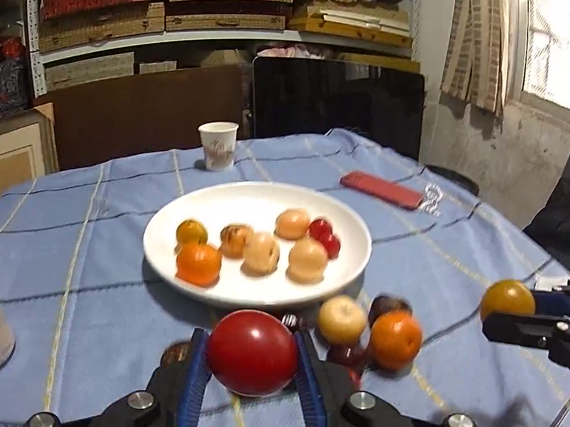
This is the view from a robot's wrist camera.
What's the red tomato at <250, 348>'s width? 31 millimetres.
How far is it from the paper cup at <217, 135> over to the white plate at <256, 205>? 185 millimetres.
Report the depth value at the white plate at <256, 205>. 465 millimetres.
